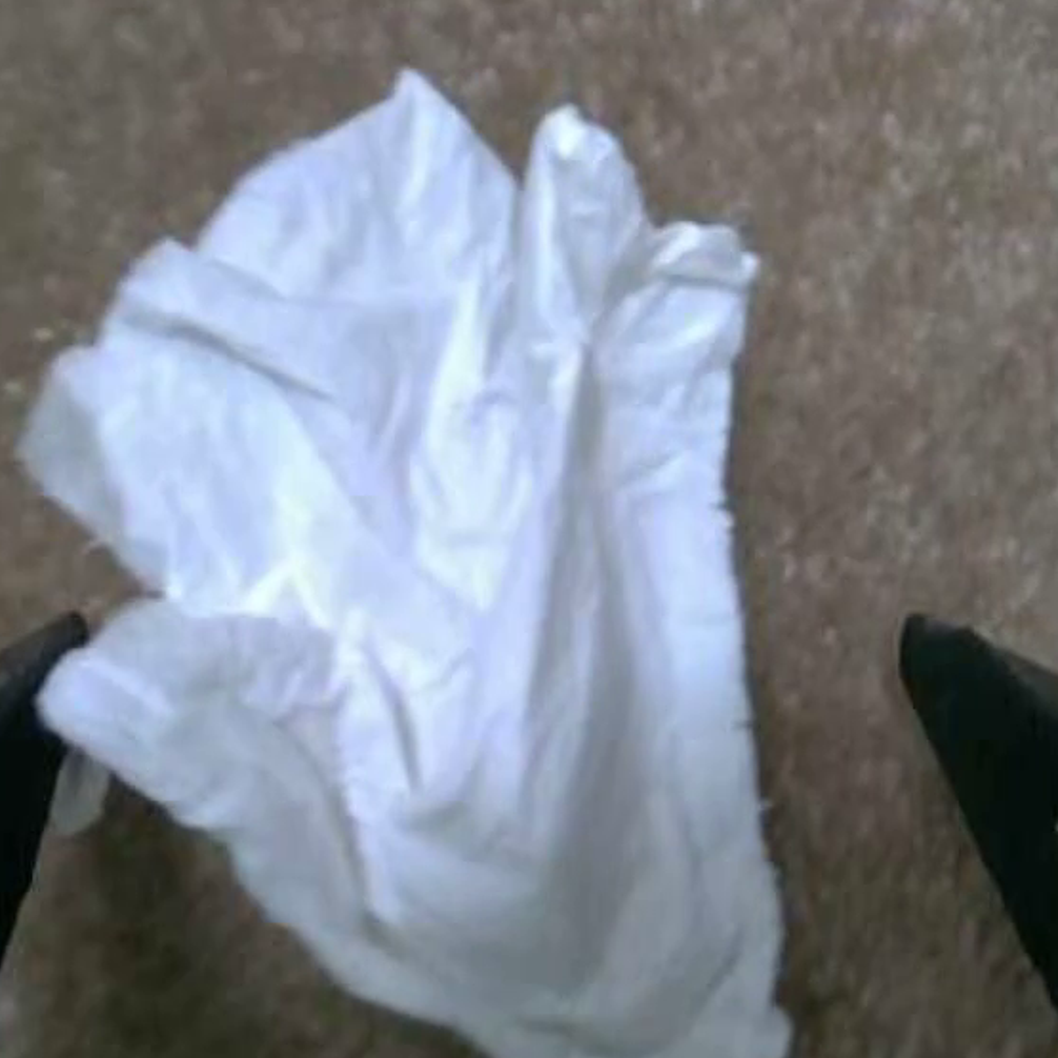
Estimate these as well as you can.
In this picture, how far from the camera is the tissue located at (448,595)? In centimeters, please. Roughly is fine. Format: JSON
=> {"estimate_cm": 11}
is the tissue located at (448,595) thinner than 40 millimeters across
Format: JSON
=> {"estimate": false}
